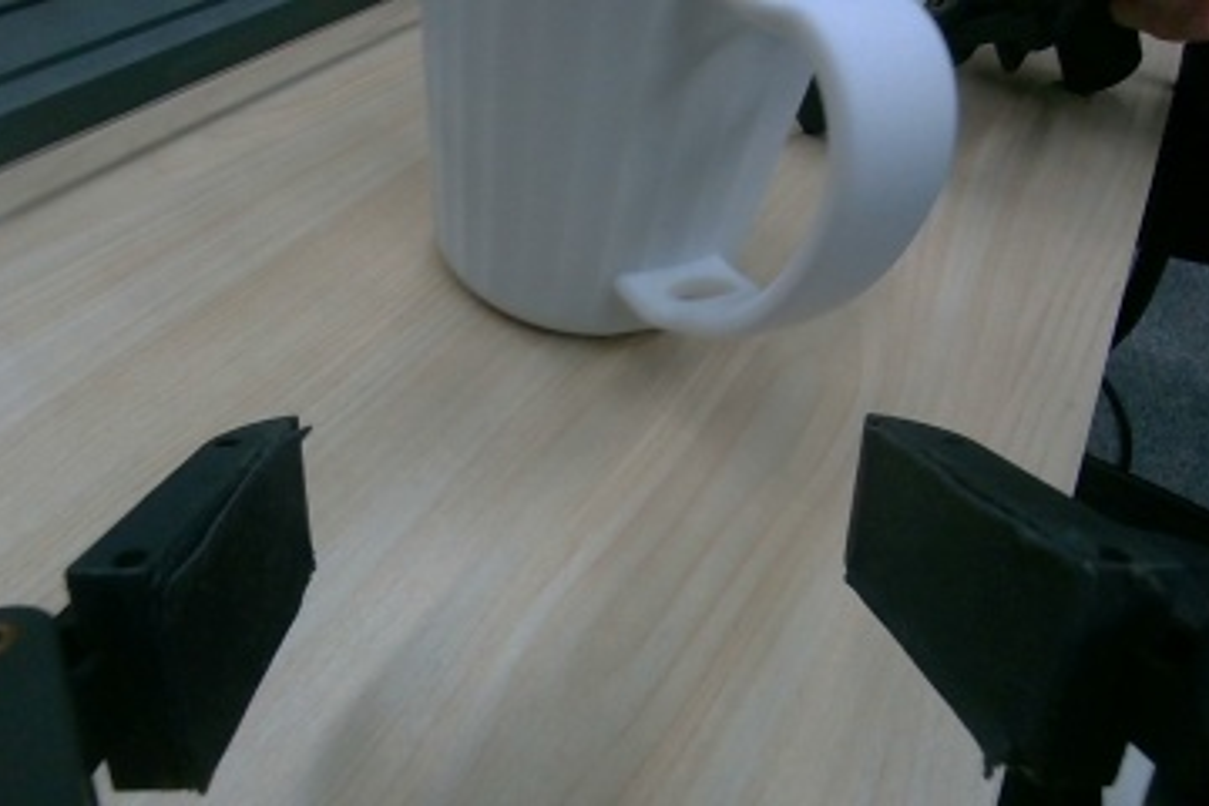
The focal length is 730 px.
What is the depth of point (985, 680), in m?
0.072
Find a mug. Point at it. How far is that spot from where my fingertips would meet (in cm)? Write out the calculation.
Where the fingertips would meet: pixel (586, 451), depth ≈ 11.4 cm
Mug: pixel (569, 152), depth ≈ 14.7 cm
Ahead = object depth - fingertip depth = 14.7 - 11.4 = 3.3 cm
Right of the fingertips ≈ -0.1 cm
Down from the fingertips ≈ -5.8 cm
Straight-line distance = sqrt(ahead^2 + right^2 + down^2) = sqrt(3.3^2 + (-0.1)^2 + (-5.8)^2) = 6.7 cm
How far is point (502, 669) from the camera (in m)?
0.133
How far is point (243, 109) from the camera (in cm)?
23.5
